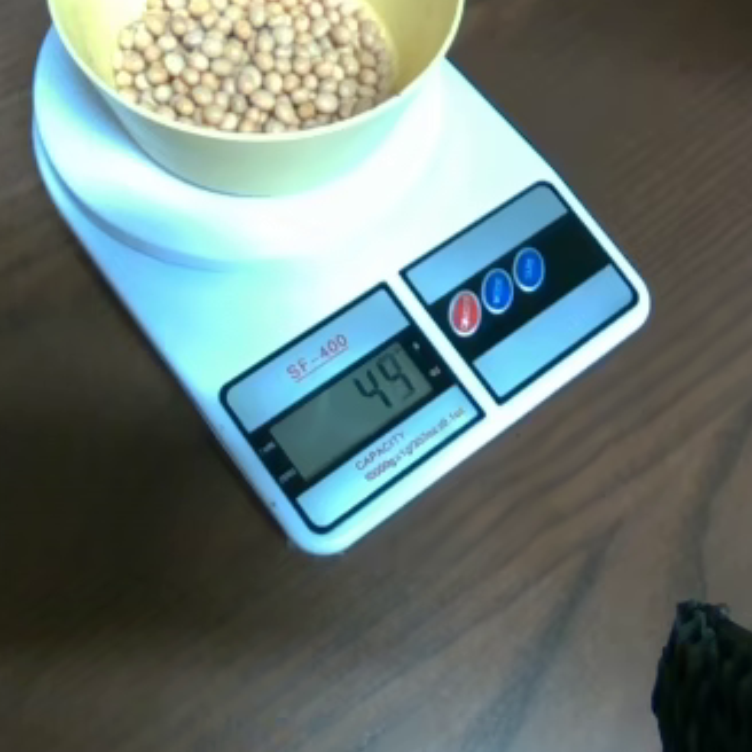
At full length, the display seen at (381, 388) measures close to 5 cm.
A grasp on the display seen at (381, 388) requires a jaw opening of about 2 cm.
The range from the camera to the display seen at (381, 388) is 24 cm.
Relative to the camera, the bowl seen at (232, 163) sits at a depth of 21 cm.
